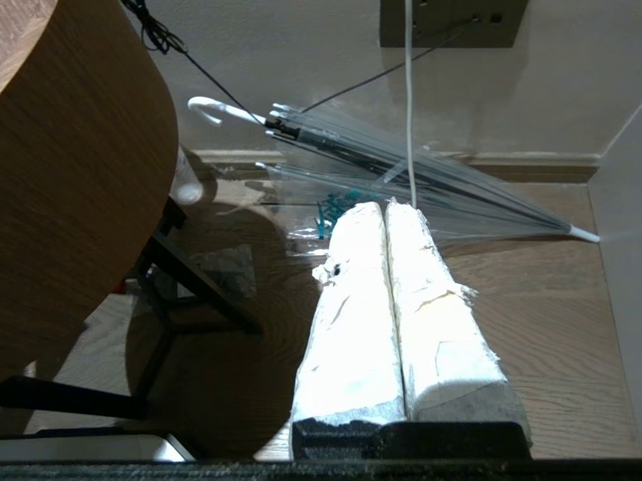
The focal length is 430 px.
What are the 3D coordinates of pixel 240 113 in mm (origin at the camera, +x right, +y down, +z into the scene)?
(-120, -190, 656)

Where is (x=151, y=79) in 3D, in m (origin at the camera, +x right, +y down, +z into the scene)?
(-0.131, -0.125, 0.343)

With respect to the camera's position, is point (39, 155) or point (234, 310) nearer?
point (39, 155)

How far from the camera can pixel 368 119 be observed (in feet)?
2.31

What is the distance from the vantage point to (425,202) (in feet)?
2.33

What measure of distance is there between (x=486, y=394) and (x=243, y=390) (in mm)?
670

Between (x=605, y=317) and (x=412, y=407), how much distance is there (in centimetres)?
76.5

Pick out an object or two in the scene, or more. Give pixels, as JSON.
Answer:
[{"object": "folded clear umbrella", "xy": [417, 174]}]

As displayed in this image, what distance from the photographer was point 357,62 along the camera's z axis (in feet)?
1.96

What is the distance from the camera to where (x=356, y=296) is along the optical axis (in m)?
0.09

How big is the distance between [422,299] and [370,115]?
0.65 metres

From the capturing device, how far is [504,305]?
712mm

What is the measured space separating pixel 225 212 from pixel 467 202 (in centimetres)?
43.9

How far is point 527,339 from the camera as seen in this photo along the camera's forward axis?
68.7 centimetres

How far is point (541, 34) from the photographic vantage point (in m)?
0.52

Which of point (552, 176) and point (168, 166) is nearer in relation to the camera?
point (168, 166)

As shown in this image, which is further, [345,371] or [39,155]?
[39,155]

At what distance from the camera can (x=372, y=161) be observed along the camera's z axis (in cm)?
67.8
